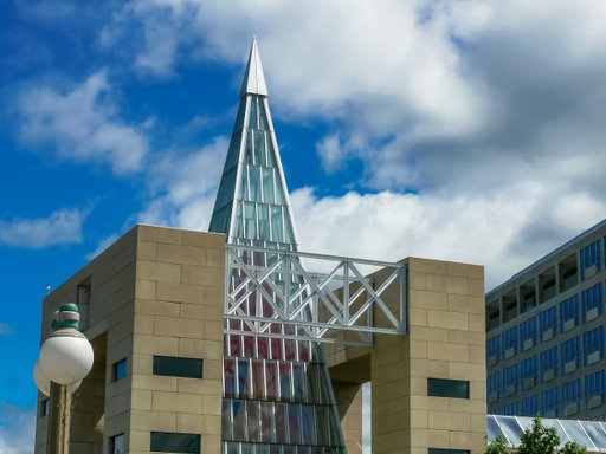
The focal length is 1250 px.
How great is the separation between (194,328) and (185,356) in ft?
3.75

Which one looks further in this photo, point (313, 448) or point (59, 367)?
point (313, 448)

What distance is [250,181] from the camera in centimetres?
6428

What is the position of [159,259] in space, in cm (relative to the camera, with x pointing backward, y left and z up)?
(-4680, 540, -122)

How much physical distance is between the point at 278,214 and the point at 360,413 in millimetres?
10753

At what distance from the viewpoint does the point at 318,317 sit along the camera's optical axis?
5987 centimetres

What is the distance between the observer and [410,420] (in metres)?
48.5

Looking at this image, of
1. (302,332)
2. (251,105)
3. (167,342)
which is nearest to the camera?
(167,342)

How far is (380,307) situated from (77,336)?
36.0 metres

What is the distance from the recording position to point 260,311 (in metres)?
54.2

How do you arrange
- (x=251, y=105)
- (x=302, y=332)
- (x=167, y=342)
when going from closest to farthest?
(x=167, y=342) < (x=302, y=332) < (x=251, y=105)

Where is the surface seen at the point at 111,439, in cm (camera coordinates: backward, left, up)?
(-4688, 718, -798)

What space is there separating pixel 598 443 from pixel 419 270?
58.4 ft

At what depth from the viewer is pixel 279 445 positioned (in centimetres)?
5167

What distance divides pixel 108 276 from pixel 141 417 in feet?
22.4

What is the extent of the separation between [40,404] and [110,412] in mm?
14171

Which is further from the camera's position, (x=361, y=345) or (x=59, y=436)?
(x=361, y=345)

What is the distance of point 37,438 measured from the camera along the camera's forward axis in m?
59.7

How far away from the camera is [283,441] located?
170 feet

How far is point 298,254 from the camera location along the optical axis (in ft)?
163

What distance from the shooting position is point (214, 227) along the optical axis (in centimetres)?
6417

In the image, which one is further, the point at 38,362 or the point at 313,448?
the point at 313,448

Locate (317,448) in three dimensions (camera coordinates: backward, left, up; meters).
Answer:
(-52.53, -0.62, -9.36)
